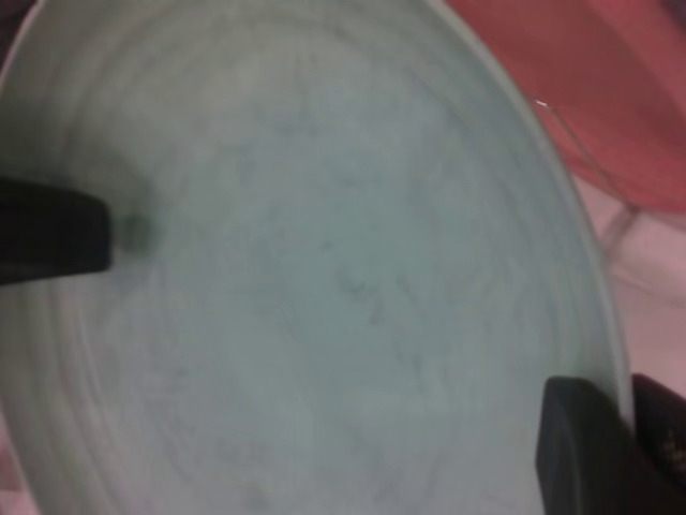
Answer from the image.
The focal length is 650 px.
Along the camera's viewing axis, the point at 649,413 is 11.4 centimetres out.
Of the point at 639,417 and the point at 661,274, the more distant from the viewpoint is the point at 661,274.
Between the point at 579,440 and the point at 683,372, the one more in the foreground is the point at 579,440.
The distance from the camera to the point at 643,219 is 34.8 centimetres.
From where the picture was taken, the point at 684,390 is about 31.2 centimetres away.
The estimated distance from the point at 683,372 to the point at 643,219 is 8.3 centimetres.
A straight line from the point at 661,274 to the point at 649,413 would be 24.5 centimetres long.
